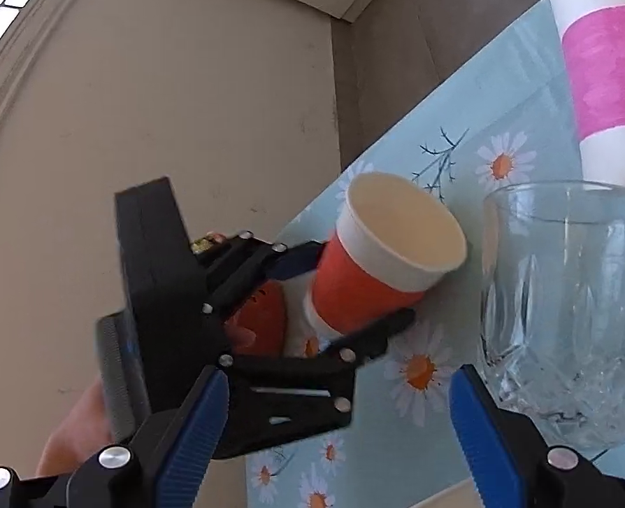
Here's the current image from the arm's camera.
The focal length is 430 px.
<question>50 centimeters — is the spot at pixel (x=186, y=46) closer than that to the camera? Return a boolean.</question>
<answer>False</answer>
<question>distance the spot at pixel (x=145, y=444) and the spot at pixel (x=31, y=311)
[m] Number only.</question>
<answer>0.695</answer>
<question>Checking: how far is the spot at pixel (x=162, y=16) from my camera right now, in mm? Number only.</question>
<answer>1016</answer>
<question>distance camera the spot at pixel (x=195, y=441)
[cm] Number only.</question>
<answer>9.3</answer>
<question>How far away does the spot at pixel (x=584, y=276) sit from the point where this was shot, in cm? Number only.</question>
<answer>11.6</answer>
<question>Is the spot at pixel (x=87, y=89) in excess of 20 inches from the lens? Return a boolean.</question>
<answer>True</answer>
